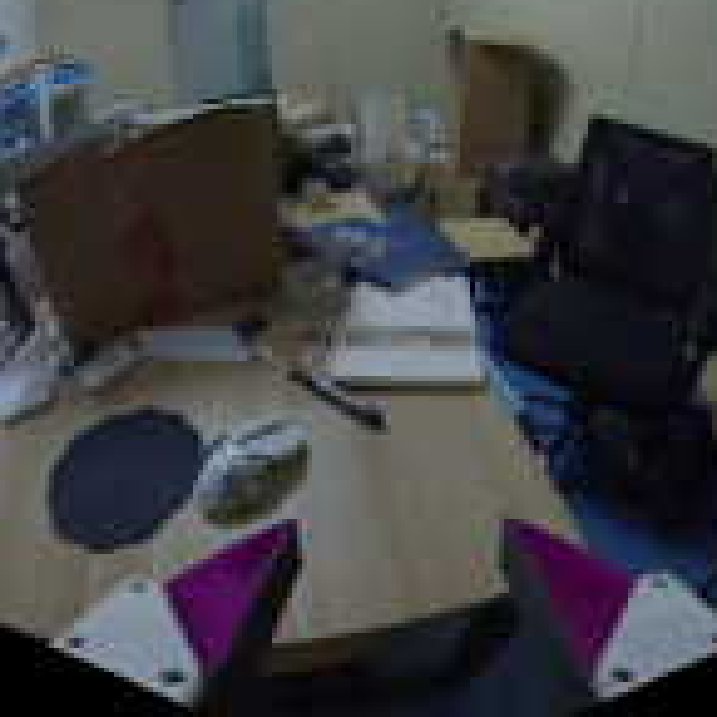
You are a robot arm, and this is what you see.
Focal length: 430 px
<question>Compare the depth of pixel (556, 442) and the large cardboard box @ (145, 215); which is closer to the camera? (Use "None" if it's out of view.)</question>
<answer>The large cardboard box @ (145, 215), I think.</answer>
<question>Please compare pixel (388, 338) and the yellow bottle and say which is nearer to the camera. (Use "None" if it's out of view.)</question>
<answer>None</answer>
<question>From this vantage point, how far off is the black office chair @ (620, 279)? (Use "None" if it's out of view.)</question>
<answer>Maybe 45.5 in.</answer>
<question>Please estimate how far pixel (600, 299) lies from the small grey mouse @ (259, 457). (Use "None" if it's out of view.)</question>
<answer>The distance is about 45.0 in.</answer>
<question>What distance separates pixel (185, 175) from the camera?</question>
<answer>Somewhere near 21.6 in.</answer>
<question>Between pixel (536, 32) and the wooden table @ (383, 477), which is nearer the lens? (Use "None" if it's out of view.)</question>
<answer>The wooden table @ (383, 477) sits closer.</answer>
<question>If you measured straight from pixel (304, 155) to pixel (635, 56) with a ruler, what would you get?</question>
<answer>That's roughly 53.8 in.</answer>
